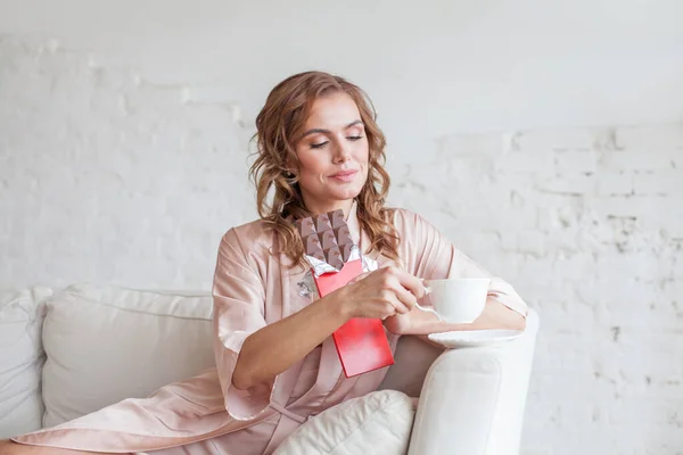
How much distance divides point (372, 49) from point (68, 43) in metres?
1.22

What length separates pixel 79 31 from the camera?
10.7 feet

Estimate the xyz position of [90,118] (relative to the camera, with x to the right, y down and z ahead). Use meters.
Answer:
(-0.97, -0.42, 3.26)

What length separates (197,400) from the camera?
6.11 feet

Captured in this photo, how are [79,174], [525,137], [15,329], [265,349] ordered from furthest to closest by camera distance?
[79,174]
[525,137]
[15,329]
[265,349]

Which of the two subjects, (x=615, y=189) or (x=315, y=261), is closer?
(x=315, y=261)

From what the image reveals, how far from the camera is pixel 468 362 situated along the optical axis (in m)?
1.51

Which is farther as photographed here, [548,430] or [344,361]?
[548,430]

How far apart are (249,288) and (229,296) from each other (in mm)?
49

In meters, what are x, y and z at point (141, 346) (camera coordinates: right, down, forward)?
(-0.53, 0.32, 2.24)

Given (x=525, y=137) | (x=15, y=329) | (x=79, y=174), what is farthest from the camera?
(x=79, y=174)

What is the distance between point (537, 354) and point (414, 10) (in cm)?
123

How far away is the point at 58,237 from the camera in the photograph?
3309mm

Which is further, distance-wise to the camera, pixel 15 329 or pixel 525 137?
pixel 525 137

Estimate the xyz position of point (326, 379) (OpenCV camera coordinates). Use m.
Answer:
(-0.03, 0.32, 1.79)

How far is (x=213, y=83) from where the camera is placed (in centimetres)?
313

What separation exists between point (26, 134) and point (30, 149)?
0.20 feet

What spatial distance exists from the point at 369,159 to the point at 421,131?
915 millimetres

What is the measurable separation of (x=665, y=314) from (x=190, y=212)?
5.57 feet

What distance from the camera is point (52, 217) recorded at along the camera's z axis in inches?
130

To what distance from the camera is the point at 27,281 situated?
3348mm

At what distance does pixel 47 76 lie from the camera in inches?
130

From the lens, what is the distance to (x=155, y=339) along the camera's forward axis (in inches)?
88.1
